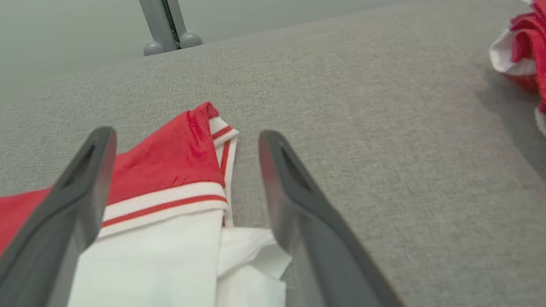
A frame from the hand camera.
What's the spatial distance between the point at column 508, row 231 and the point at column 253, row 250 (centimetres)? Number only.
11.1
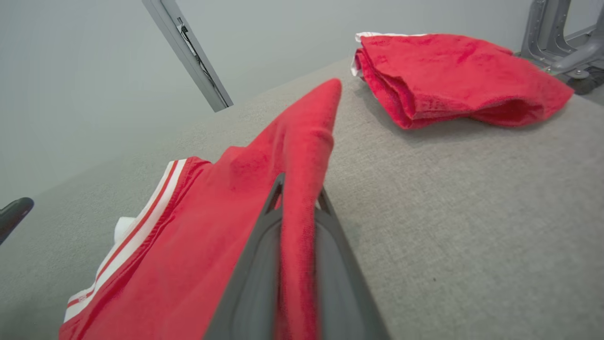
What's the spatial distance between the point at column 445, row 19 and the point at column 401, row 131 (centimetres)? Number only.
65.7
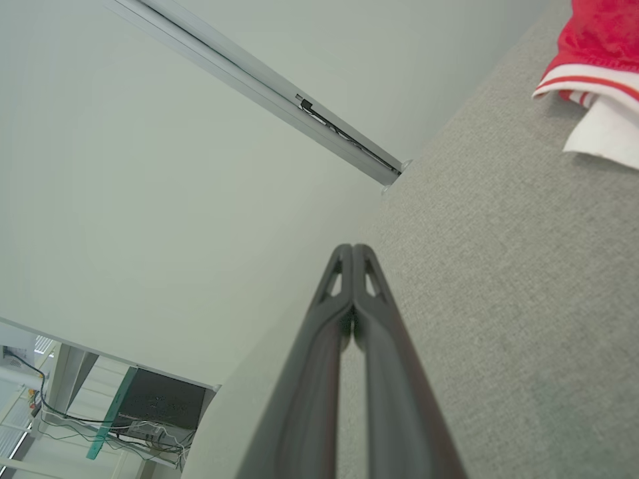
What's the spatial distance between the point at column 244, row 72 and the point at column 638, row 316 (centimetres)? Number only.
65.8
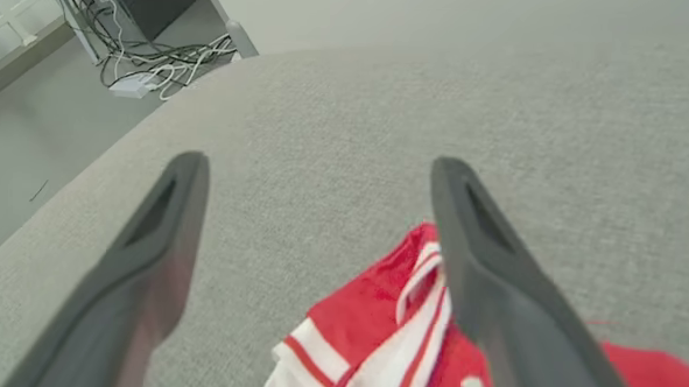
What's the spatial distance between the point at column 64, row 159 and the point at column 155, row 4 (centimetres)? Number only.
78.1
